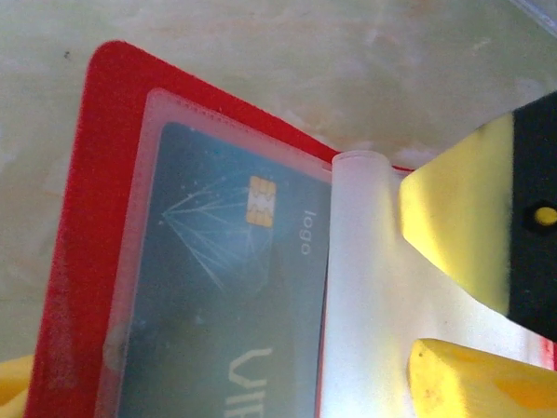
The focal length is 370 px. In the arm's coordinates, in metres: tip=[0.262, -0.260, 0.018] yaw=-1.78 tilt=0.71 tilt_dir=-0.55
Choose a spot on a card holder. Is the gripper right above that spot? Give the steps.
Card holder: at (100, 230)
Where the gripper would land: (263, 334)
Offset right in the picture ≈ -0.037 m
Offset up in the picture ≈ 0.023 m
Picture right, in the arm's axes = (cos(yaw), sin(yaw)) = (cos(-1.78), sin(-1.78)) = (-0.208, -0.978)
Picture up, in the arm's axes = (-sin(yaw), cos(yaw)) = (0.978, -0.208)
Move = offset right * picture right + offset up * picture up = -0.037 * (-0.208, -0.978) + 0.023 * (0.978, -0.208) = (0.030, 0.031) m
Goal = tip + move = (0.262, -0.260) + (0.030, 0.031) = (0.292, -0.229) m
Distance to move = sqrt(0.030^2 + 0.031^2) = 0.043 m
Lined up (within 0.02 m)? 0.043 >= 0.02, so no
